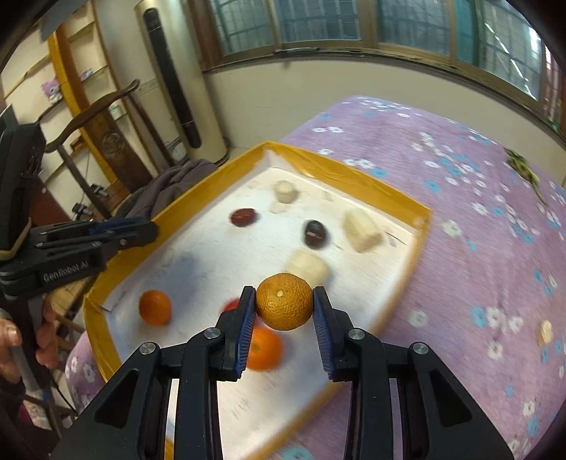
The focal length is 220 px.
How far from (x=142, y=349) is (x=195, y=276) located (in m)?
0.152

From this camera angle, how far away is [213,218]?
0.254 meters

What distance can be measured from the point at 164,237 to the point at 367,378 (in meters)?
0.243

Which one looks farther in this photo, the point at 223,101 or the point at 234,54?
the point at 223,101

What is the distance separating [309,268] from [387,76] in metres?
1.198

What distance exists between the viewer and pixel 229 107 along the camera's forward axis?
1.602 m

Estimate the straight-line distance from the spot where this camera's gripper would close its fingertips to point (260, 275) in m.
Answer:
0.075

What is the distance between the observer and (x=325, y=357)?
75mm

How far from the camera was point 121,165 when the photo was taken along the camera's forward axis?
24.52 inches

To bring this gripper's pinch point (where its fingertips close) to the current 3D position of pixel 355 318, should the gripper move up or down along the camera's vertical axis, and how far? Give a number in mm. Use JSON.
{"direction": "down", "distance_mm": 32}

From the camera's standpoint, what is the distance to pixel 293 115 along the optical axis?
1.366 metres

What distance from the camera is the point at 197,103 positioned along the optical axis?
1.405m

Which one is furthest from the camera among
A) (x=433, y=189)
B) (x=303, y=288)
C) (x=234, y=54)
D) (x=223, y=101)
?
(x=223, y=101)

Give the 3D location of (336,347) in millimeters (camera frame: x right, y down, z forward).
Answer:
(21, 41, 72)

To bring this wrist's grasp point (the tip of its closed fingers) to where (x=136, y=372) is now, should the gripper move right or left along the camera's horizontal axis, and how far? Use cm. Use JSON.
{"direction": "left", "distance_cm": 5.1}

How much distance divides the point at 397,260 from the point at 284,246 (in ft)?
0.377

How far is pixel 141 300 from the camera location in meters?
0.166

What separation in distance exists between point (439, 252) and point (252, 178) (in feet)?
0.826

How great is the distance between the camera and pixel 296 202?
0.831ft

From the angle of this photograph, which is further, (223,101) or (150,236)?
(223,101)

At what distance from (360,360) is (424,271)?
16.2cm

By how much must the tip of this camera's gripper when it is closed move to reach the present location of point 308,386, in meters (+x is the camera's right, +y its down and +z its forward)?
(0.019, 0.078, 0.007)

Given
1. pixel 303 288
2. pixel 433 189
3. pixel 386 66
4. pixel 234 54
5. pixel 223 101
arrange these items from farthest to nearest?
pixel 223 101
pixel 234 54
pixel 386 66
pixel 433 189
pixel 303 288

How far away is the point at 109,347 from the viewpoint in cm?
14.3

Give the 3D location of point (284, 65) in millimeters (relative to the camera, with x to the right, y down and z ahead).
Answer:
(21, -1089, 1082)

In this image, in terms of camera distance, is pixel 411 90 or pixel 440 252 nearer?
pixel 440 252

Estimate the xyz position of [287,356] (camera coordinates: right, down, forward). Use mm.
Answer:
(5, 95, 153)
